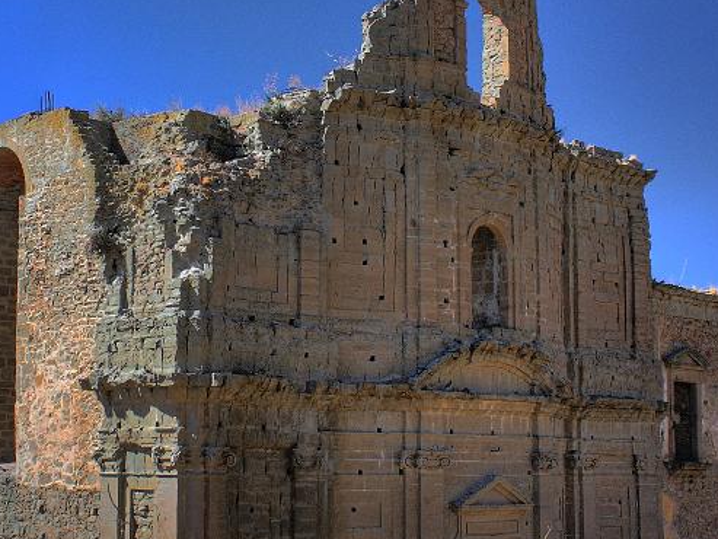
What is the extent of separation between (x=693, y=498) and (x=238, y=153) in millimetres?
12034

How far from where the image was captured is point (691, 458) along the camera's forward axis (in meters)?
25.2

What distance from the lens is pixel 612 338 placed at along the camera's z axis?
2215 centimetres

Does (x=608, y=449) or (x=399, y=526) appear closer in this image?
(x=399, y=526)

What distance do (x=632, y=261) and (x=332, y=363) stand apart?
7.85 m

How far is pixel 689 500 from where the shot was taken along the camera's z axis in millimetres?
24359

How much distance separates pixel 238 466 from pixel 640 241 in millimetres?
10062

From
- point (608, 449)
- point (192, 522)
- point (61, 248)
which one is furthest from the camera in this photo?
point (608, 449)

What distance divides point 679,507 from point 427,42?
34.0 ft

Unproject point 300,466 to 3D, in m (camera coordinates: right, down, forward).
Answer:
(-0.77, 2.55, 16.44)

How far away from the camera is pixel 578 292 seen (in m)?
21.6

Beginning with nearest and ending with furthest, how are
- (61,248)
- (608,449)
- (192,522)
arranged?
1. (192,522)
2. (61,248)
3. (608,449)

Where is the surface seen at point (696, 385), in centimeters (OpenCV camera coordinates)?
(648, 220, 2527)

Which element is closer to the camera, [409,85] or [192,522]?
[192,522]

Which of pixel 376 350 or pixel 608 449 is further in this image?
pixel 608 449

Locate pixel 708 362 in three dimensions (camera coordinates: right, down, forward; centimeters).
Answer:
(679, 178, 2558)

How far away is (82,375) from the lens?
56.9 feet

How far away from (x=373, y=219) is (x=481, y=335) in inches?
99.5

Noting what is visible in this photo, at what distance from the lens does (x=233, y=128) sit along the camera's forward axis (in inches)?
708

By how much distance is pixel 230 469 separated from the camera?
622 inches

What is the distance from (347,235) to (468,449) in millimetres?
3637

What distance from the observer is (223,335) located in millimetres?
15891

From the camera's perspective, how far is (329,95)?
58.3ft
